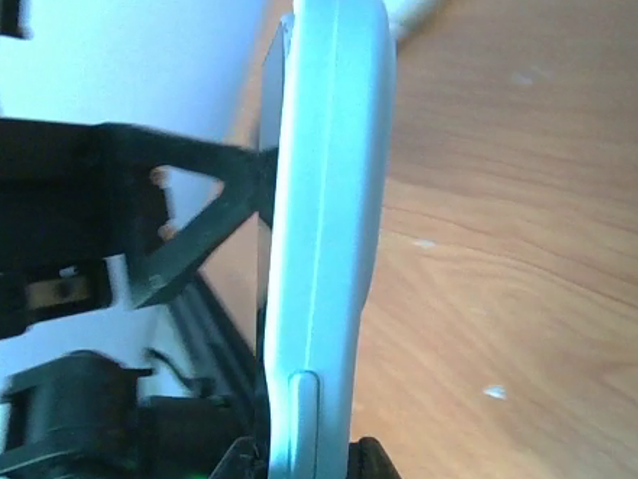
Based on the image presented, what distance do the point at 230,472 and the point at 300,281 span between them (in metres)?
0.029

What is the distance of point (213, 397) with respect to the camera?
1.351ft

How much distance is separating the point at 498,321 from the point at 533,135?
0.075 meters

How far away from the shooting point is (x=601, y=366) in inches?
7.23

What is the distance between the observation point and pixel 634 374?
0.571ft

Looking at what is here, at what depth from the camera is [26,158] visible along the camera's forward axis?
17.7 cm

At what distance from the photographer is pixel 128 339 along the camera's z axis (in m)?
0.686

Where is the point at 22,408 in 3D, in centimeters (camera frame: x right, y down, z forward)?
(-18.3, 10.5, 33.7)

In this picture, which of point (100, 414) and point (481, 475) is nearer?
point (481, 475)

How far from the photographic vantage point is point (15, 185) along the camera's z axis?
0.176 metres

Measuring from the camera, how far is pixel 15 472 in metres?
0.312

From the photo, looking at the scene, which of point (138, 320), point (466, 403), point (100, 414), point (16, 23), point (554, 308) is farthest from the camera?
point (138, 320)

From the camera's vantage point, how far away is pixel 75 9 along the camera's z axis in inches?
21.82

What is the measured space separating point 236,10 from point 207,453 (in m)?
0.458

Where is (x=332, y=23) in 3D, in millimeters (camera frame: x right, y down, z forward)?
(1, -24, 65)

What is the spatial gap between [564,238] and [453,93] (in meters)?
0.102

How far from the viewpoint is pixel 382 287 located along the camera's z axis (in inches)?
11.69

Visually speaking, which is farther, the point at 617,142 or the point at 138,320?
the point at 138,320

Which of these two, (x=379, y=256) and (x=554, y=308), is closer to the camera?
(x=554, y=308)

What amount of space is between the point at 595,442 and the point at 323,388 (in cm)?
15.0

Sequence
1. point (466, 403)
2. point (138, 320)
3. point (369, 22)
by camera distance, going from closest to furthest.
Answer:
point (369, 22) → point (466, 403) → point (138, 320)

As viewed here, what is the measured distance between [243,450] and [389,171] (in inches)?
9.60

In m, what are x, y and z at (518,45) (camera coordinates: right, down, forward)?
(0.084, -0.082, 0.245)
